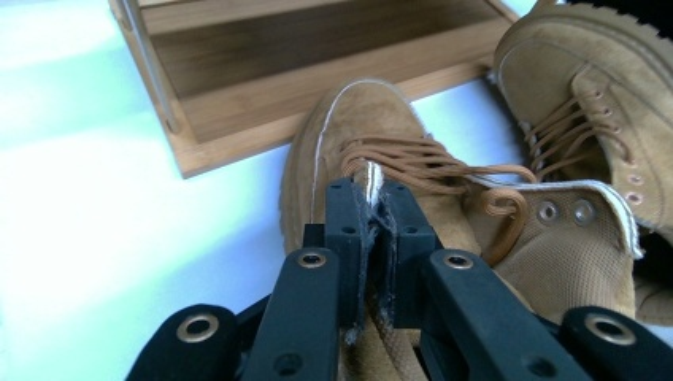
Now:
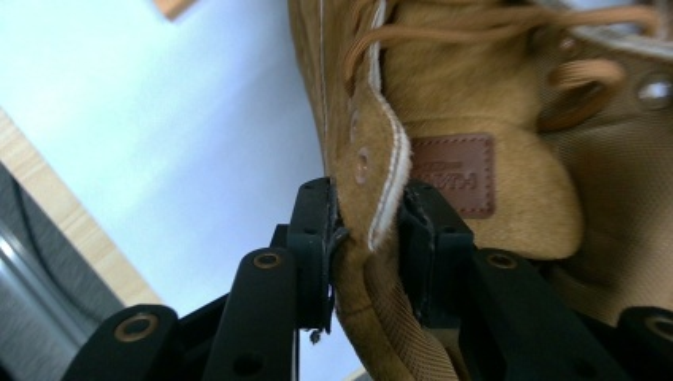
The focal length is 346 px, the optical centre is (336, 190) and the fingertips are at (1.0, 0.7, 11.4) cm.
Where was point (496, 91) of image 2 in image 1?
[446, 229]
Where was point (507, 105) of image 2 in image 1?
[456, 239]
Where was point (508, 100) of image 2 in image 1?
[456, 236]
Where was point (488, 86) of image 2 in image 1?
[440, 225]
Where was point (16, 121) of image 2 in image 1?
out of view
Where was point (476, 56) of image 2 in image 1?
[429, 208]
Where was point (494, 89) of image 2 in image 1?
[445, 228]
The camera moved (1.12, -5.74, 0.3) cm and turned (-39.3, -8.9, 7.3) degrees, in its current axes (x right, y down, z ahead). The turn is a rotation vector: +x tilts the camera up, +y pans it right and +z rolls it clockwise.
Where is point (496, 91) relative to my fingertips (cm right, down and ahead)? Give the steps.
Match in image 1: (446, 229)
Lens distortion: small
With the camera's turn undone = (446, 229) rotated by (39.3, 8.9, -7.3) degrees = (529, -66)
Shift in y = -66 - 91 = -157 px
Pixels from centre = -66 - 190 = -256 px
Depth = (focal length * move down - pixels from centre * move ahead) / shift = (346 * (-5.74) - (-256) * 0.3) / (-157) = (-1986.04 - (-76.8)) / (-157) = -1909.24 / (-157) = 12.2 cm
Right of the camera = (x - centre x) * depth / focal length = (496 - 336) * 12.2 / 346 = 5.6 cm
Down from the camera = (y - centre y) * depth / focal length = (91 - 190) * 12.2 / 346 = -3.5 cm
From the fingertips = (right, down, depth) - fingertips = (5.6, -3.5, 12.2) - (1.0, 0.7, 11.4) = (4.6, -4.2, 0.8) cm
Between the fingers? no
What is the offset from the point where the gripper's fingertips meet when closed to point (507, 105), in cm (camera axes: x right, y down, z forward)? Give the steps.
Match in image 1: (456, 239)
Lens distortion: small
With the camera's turn undone = (456, 239) rotated by (39.3, 8.9, -7.3) degrees = (540, -53)
Shift in y = -53 - 105 = -158 px
Pixels from centre = -53 - 190 = -243 px
Depth = (focal length * move down - pixels from centre * move ahead) / shift = (346 * (-5.74) - (-243) * 0.3) / (-158) = (-1986.04 - (-72.9)) / (-158) = -1913.14 / (-158) = 12.1 cm
Right of the camera = (x - centre x) * depth / focal length = (507 - 336) * 12.1 / 346 = 6.0 cm
Down from the camera = (y - centre y) * depth / focal length = (105 - 190) * 12.1 / 346 = -3.0 cm
From the fingertips = (right, down, depth) - fingertips = (6.0, -3.0, 12.1) - (1.0, 0.7, 11.4) = (5.0, -3.7, 0.7) cm
Between the fingers? no
